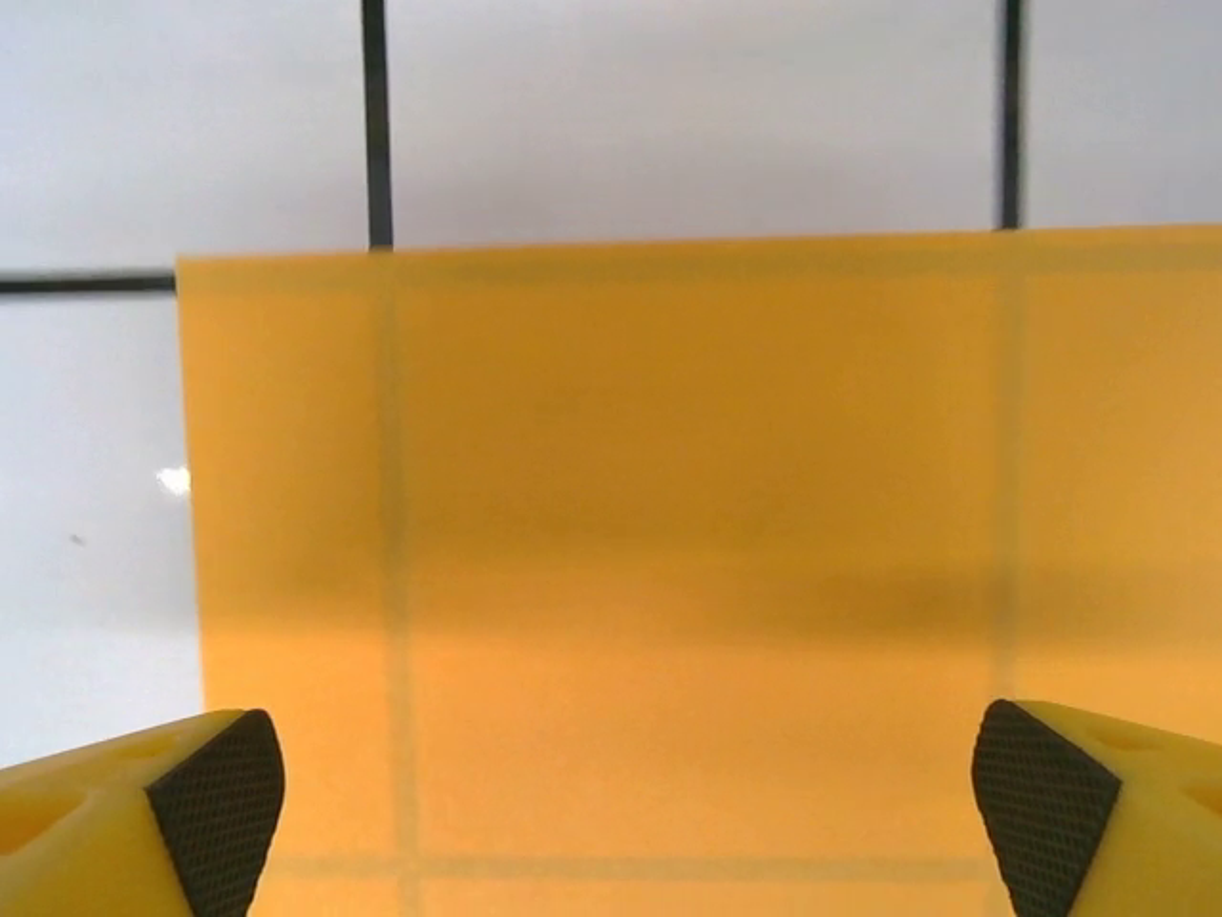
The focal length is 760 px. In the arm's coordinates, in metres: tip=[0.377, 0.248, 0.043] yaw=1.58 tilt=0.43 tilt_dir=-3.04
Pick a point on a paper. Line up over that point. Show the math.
Paper: pixel (669, 575)
Going straight down, the gripper lands at: (633, 668)
Offset right in the image ~ 0.006 m
Offset up in the image ~ 0.016 m
Image right, in the arm's axes = (cos(yaw), sin(yaw)) = (cos(1.58), sin(1.58)) = (-0.009, 1.000)
Image up, in the arm's axes = (-sin(yaw), cos(yaw)) = (-1.000, -0.009)
Move = offset right * image right + offset up * image up = 0.006 * (-0.009, 1.000) + 0.016 * (-1.000, -0.009) = (-0.016, 0.006) m
Target = tip + move = (0.377, 0.248) + (-0.016, 0.006) = (0.361, 0.254) m
Length of the move = sqrt((-0.016)**2 + 0.006**2) = 0.017 m
Lined up before moving (within 0.02 m)? 0.017 < 0.02, so yes
